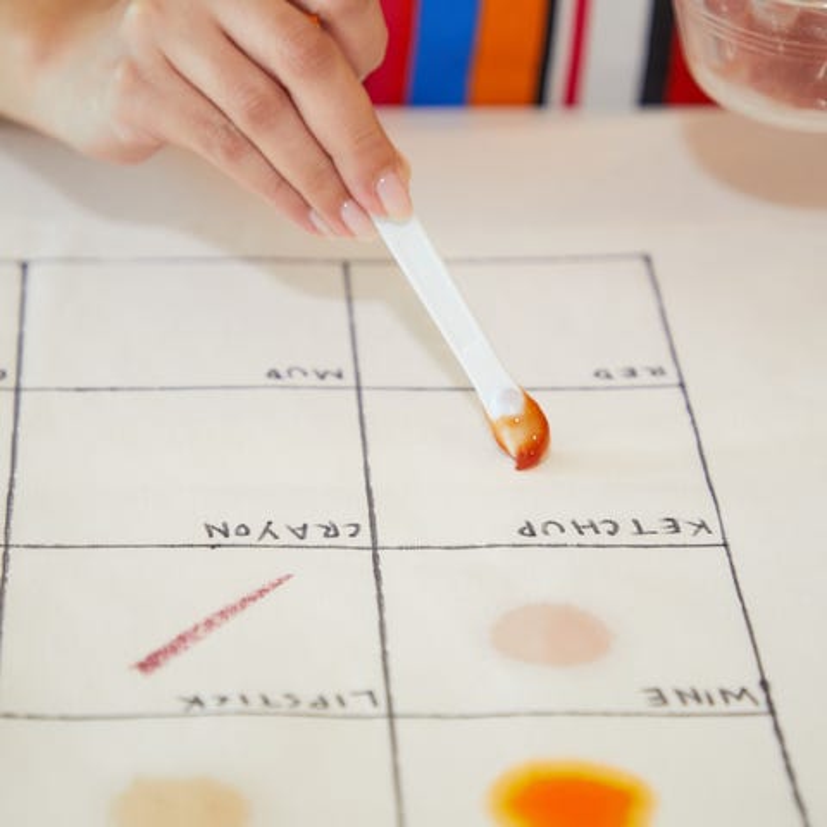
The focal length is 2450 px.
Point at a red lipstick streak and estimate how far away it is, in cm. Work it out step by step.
Pixel: (204, 629)
Edge pixels: (138, 671), (290, 574)
Size in pixels = √((290 - 138)² + (671 - 574)²) = 180 px
Physical size ≈ 5.0 cm
Distance = focal length × physical size / size in pixels = 2450 × 5.0 / 180 = 68.1 cm
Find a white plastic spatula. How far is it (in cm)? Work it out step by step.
Pixel: (467, 343)
Edge pixels: (388, 219), (538, 460)
Size in pixels = √((538 - 388)² + (460 - 219)²) = 284 px
Physical size ≈ 8.6 cm
Distance = focal length × physical size / size in pixels = 2450 × 8.6 / 284 = 74.2 cm
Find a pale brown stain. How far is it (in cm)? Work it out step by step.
Pixel: (552, 634)
Edge pixels: (491, 631), (610, 638)
Size in pixels = √((610 - 491)² + (638 - 631)²) = 119 px
Physical size ≈ 3.4 cm
Distance = focal length × physical size / size in pixels = 2450 × 3.4 / 119 = 70.0 cm
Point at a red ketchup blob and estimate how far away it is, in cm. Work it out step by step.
Pixel: (522, 435)
Edge pixels: (522, 391), (524, 469)
Size in pixels = √((524 - 522)² + (469 - 391)²) = 78 px
Physical size ≈ 2.3 cm
Distance = focal length × physical size / size in pixels = 2450 × 2.3 / 78 = 72.2 cm
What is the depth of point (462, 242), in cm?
82.8
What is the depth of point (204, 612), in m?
0.69
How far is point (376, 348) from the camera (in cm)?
78.5
